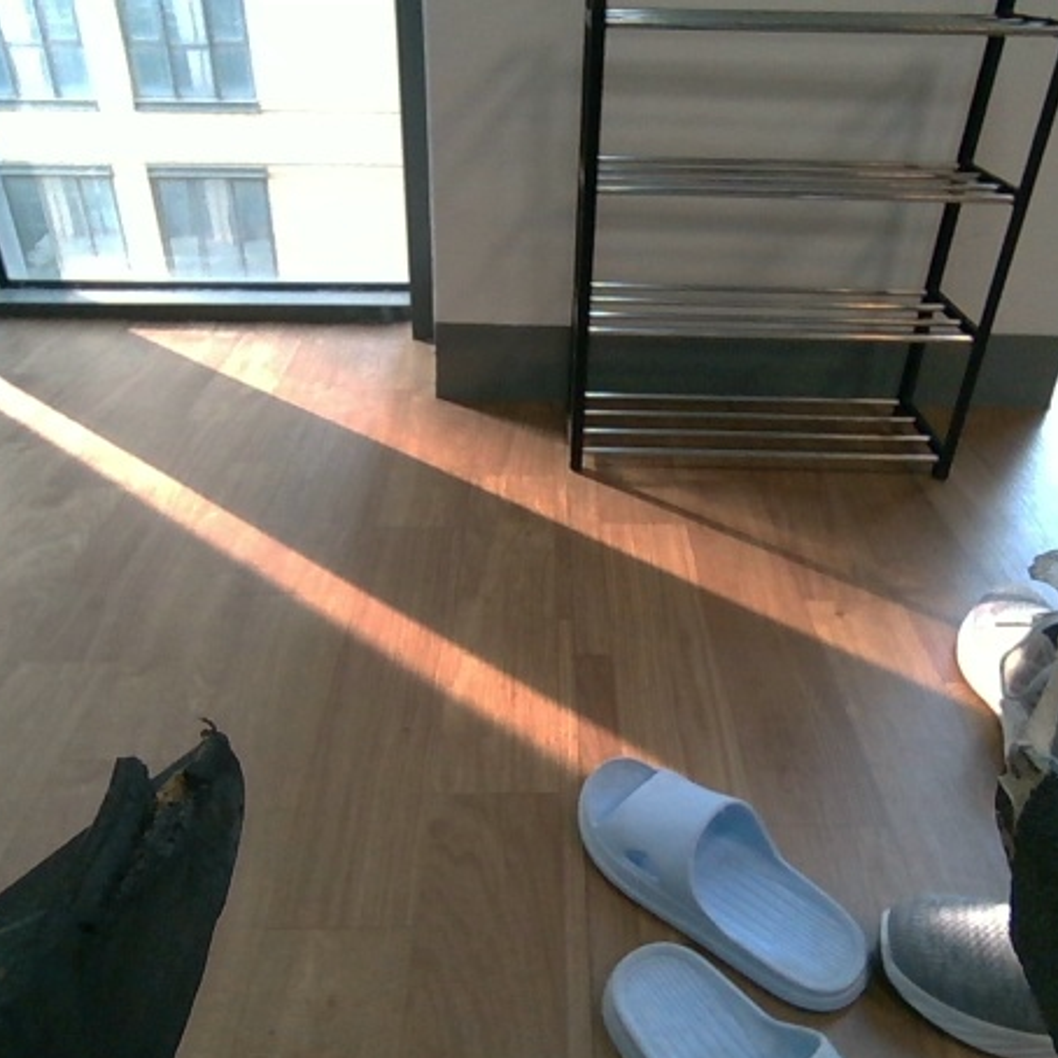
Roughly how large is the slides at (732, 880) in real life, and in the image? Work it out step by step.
Physical size ~ 23.4 cm
Opposite edges: (585, 781), (863, 969)
Size in pixels = sqrt((863 - 585)**2 + (969 - 781)**2) = 336 px
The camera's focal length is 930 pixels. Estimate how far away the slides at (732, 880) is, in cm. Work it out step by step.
Distance = focal length * physical size / size in pixels = 930 * 23.4 / 336 = 64.8 cm
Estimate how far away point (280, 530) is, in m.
1.087
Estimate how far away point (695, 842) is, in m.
0.659
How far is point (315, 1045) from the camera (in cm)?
58.3
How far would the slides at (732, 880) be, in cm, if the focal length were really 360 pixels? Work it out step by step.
Distance = focal length * physical size / size in pixels = 360 * 23.4 / 336 = 25.1 cm
